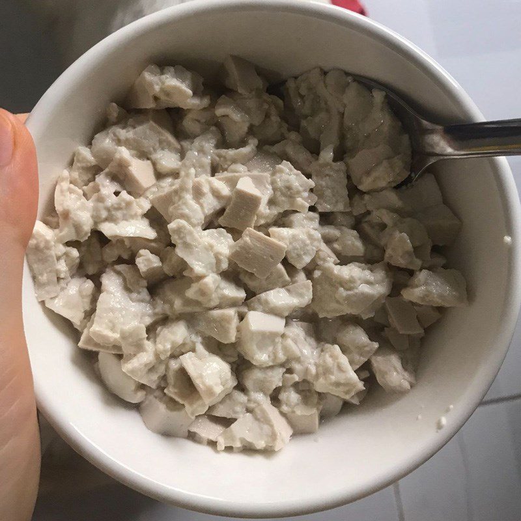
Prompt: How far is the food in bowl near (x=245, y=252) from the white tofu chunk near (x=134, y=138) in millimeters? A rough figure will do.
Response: 48 mm

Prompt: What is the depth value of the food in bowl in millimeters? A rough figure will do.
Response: 243 mm

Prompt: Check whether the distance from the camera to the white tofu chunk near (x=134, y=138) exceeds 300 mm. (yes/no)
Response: no

